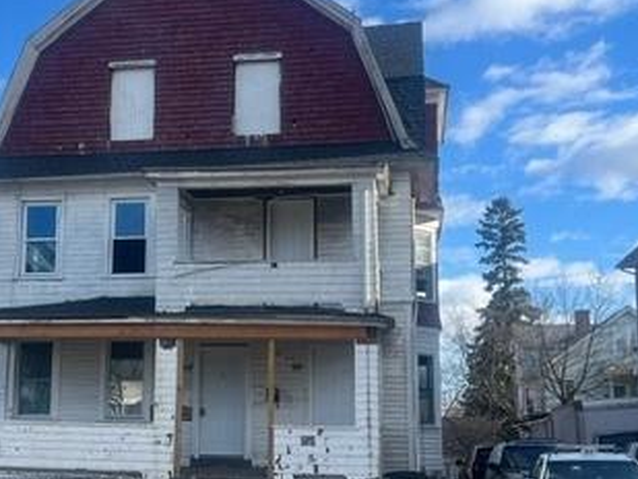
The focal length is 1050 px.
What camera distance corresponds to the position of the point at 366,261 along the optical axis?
746 inches

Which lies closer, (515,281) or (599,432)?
(599,432)

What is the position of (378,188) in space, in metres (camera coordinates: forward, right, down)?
(20.01, 1.11, -0.95)

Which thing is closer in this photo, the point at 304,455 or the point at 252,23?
the point at 304,455

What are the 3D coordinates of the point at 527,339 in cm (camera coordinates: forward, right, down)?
(5646, 1099, 534)

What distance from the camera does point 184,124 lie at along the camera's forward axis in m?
21.2

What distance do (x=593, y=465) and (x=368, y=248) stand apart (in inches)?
218

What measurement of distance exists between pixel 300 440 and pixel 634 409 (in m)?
14.5

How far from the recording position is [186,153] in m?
20.9

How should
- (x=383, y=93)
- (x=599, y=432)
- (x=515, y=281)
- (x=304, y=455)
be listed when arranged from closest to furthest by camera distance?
(x=304, y=455) < (x=383, y=93) < (x=599, y=432) < (x=515, y=281)

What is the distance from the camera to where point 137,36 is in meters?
21.9

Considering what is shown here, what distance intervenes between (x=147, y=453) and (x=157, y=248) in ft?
12.6

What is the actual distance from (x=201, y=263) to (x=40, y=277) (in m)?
3.68

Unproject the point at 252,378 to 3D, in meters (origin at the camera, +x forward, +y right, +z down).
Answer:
(19.83, -1.26, 2.66)

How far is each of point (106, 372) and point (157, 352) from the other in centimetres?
245

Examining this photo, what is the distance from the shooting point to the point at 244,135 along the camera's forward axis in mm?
21104

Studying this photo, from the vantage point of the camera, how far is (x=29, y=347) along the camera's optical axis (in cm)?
2025

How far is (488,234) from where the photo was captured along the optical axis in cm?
6505

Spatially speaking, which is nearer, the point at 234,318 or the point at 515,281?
the point at 234,318

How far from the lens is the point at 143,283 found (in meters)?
20.3

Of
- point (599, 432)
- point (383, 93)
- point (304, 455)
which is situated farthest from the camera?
point (599, 432)

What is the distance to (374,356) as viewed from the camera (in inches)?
702

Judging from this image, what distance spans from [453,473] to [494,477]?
10691mm
